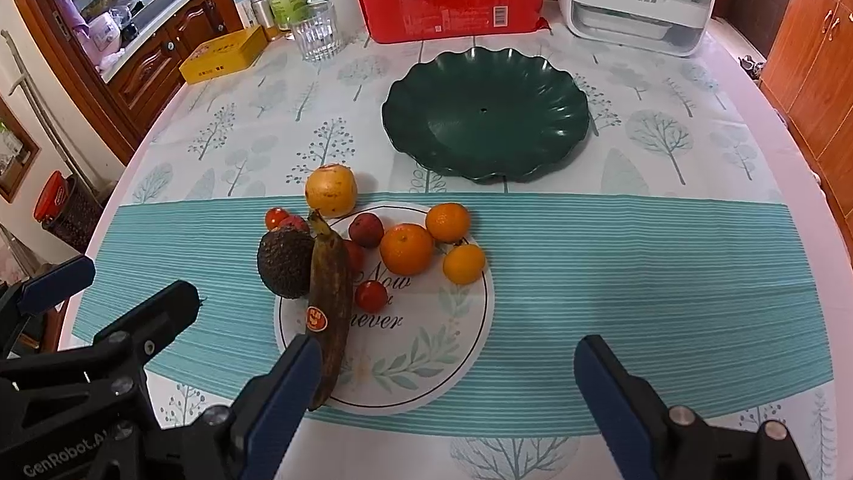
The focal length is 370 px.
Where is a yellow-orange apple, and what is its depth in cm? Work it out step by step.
Pixel: (331, 189)
Opposite edges: (331, 163), (331, 218)
Span in pixels = 218 - 163 = 55 px
Real span: about 5.4 cm
Depth = focal length * real span / span in pixels = 370 * 5.4 / 55 = 36.3 cm
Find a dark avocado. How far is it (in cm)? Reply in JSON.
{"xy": [286, 261], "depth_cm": 28.3}
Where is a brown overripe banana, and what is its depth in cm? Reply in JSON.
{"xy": [329, 306], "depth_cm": 28.2}
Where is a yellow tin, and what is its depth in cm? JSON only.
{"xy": [225, 53], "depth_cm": 55.5}
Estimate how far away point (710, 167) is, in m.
0.367
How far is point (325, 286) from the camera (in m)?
0.282
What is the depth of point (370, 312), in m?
0.306
